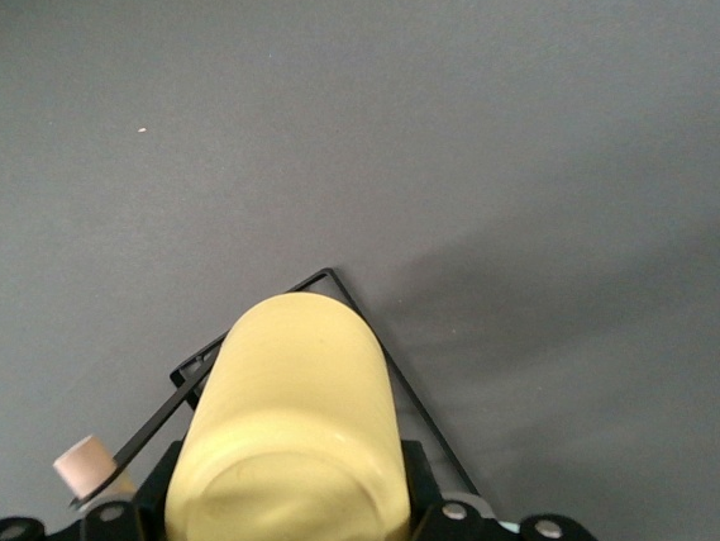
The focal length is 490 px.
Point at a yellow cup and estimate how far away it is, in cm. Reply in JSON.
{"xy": [287, 497], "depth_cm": 10.7}
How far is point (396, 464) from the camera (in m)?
0.114
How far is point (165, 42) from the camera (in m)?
0.283
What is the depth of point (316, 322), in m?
0.159
